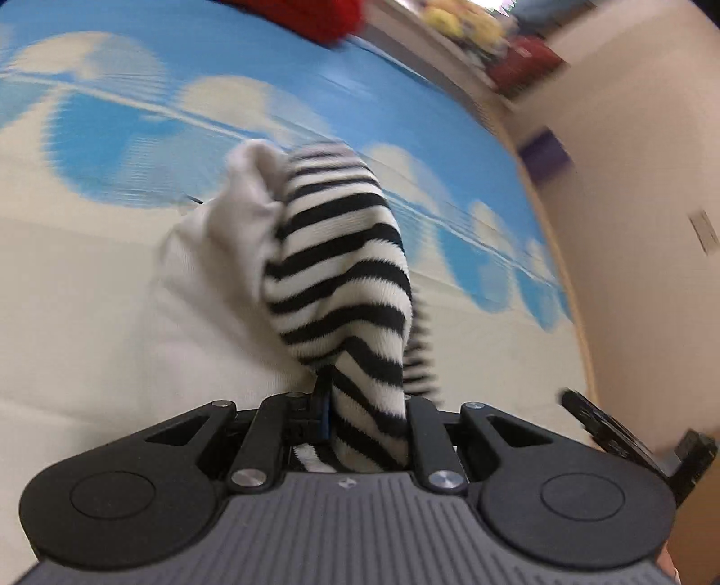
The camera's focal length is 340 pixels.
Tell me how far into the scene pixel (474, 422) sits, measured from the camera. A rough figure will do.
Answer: Roughly 3 inches
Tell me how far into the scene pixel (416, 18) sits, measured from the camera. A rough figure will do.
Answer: Roughly 33 inches
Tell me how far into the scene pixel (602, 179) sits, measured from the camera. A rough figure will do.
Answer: Roughly 41 inches
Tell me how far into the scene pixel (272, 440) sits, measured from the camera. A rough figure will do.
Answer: Roughly 3 inches
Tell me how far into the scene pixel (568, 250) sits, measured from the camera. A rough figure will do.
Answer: Roughly 46 inches
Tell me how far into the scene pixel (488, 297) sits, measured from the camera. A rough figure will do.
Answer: Roughly 23 inches
